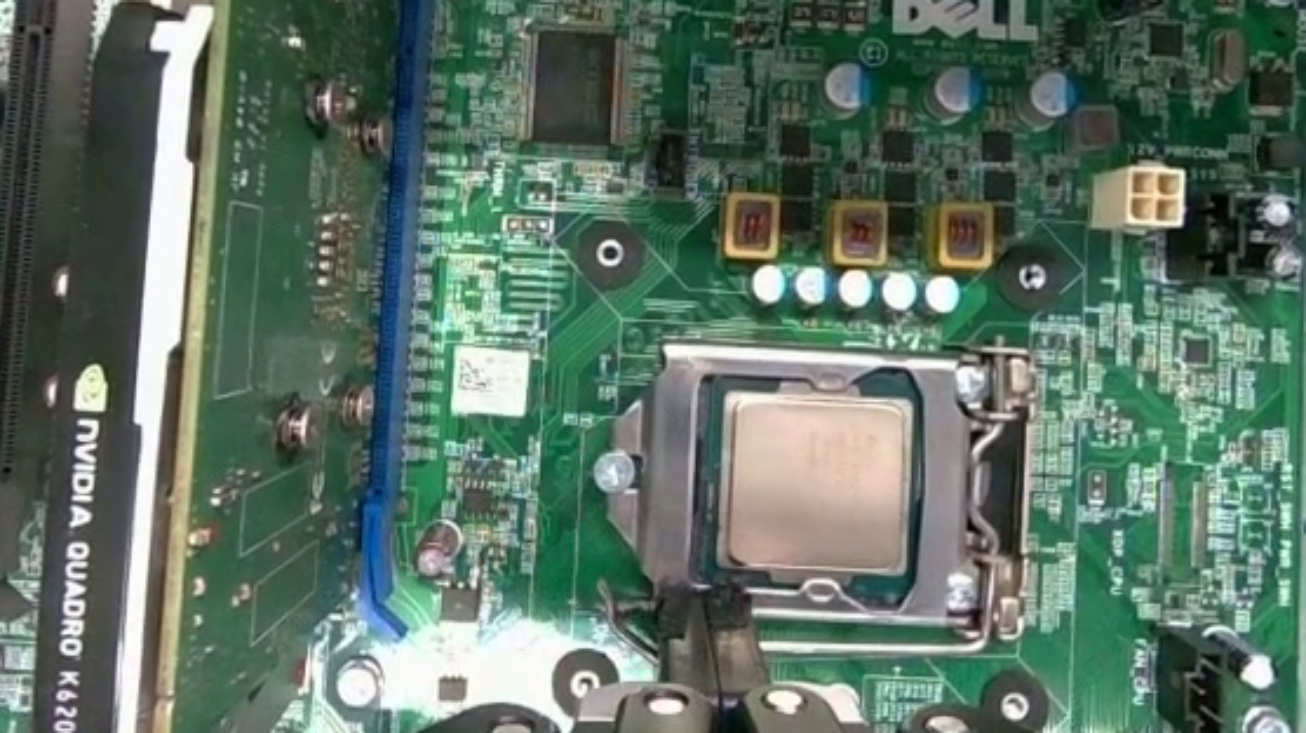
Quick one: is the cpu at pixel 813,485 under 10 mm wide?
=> no
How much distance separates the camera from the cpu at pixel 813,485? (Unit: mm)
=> 158
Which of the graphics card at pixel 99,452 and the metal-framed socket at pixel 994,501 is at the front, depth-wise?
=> graphics card
